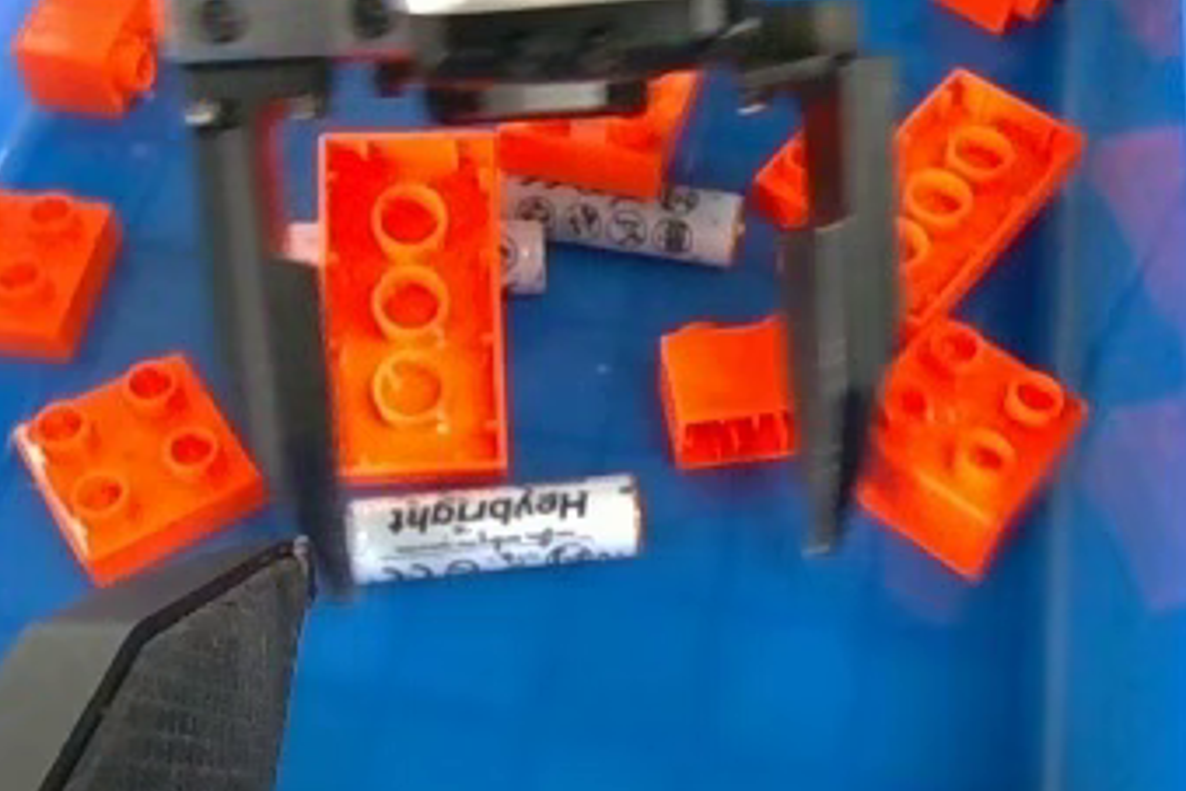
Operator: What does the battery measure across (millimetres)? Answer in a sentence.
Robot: I'd put it at 13 mm.
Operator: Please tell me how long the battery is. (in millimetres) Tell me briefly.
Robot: About 44 mm, I think.
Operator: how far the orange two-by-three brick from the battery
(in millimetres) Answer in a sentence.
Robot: It comes to 43 mm.
